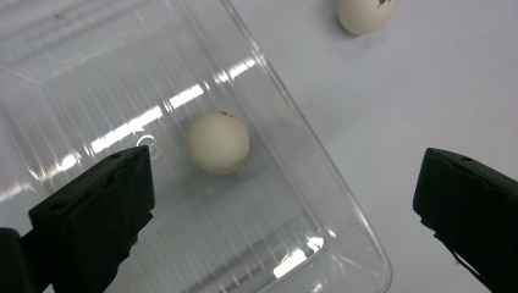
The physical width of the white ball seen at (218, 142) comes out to 4 cm.
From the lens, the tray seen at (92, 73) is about 19 cm away.
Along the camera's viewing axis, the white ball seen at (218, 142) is 17 cm out.
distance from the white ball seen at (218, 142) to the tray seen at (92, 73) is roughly 11 cm
